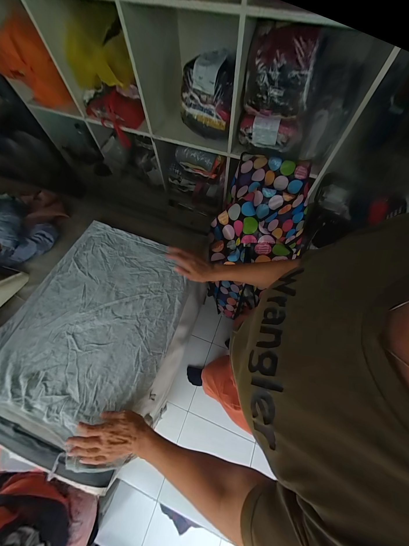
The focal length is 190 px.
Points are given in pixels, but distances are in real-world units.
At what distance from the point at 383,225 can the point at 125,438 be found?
23.12 inches

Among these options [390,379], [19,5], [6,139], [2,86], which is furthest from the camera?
[6,139]

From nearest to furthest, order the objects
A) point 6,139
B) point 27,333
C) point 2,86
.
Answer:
1. point 27,333
2. point 2,86
3. point 6,139

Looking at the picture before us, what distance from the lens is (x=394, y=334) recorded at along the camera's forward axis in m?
0.162

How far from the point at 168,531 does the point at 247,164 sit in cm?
212.8

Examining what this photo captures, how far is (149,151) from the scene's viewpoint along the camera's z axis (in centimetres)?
122.7

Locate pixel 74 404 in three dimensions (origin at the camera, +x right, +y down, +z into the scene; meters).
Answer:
(-0.310, 0.314, 0.462)

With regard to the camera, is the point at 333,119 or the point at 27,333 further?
the point at 333,119

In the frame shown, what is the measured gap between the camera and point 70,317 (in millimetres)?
550

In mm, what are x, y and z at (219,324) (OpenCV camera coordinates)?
(98, 345, 1297)

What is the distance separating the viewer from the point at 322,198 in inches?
56.52

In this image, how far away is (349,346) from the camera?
17.9cm

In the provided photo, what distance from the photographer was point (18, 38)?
857 mm

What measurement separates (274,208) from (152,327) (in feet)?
2.009

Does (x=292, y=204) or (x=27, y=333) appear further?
(x=292, y=204)

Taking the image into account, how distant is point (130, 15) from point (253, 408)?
1137mm

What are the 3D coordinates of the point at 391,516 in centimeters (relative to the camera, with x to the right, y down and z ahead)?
(11.9, 15.6, 12.4)

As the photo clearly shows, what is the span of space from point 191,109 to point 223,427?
5.246 feet

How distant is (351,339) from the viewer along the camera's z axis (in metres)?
0.181

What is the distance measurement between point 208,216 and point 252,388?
4.074 feet

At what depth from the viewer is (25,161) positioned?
1287mm

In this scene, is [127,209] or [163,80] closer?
[163,80]

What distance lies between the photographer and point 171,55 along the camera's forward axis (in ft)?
2.347
